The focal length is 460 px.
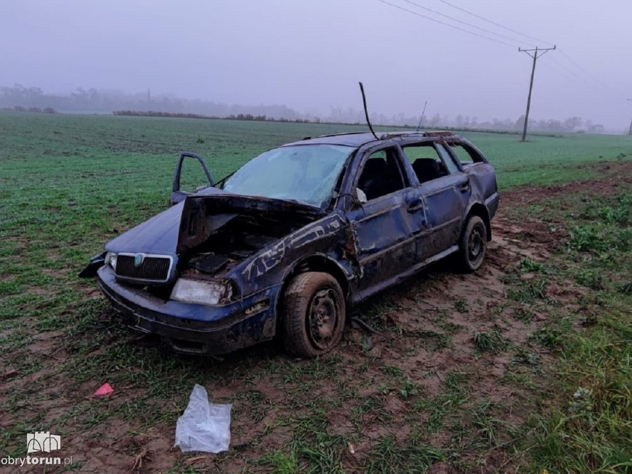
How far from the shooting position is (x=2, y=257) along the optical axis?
5.80 meters

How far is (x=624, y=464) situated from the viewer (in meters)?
2.32

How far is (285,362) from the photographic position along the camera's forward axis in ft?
11.4

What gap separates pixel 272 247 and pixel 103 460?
64.2 inches

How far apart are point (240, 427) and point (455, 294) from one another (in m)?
2.96

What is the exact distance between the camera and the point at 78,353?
3617 mm

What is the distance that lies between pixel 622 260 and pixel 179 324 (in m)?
5.45

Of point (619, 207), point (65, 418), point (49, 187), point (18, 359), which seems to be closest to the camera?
point (65, 418)

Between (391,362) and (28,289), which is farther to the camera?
(28,289)

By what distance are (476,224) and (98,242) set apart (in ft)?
17.2

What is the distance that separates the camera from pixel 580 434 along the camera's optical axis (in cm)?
260

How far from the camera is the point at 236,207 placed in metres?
3.77

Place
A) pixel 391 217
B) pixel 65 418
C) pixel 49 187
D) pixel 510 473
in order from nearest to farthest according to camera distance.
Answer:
1. pixel 510 473
2. pixel 65 418
3. pixel 391 217
4. pixel 49 187

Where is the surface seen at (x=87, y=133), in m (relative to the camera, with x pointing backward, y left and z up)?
(-34.88, 17.33, 7.83)

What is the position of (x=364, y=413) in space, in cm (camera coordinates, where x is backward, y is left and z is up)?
(-291, -31, -112)

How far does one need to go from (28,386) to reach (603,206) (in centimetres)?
1031

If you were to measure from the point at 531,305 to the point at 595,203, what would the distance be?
259 inches

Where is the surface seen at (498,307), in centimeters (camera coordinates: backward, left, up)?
(-458, -182, -70)

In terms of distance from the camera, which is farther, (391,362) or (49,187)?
(49,187)

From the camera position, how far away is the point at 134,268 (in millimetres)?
3543

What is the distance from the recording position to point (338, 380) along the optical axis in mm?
3283

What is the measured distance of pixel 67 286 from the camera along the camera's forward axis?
496 cm

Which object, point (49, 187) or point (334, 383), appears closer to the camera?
point (334, 383)
